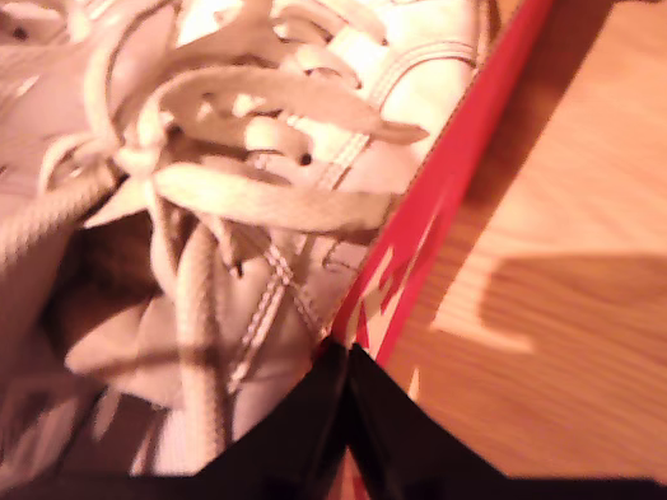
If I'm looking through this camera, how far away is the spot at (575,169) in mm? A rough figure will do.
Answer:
209 mm
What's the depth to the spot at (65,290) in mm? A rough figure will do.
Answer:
157 mm
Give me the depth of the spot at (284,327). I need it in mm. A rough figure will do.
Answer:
151 mm
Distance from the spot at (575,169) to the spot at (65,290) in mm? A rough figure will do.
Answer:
173 mm
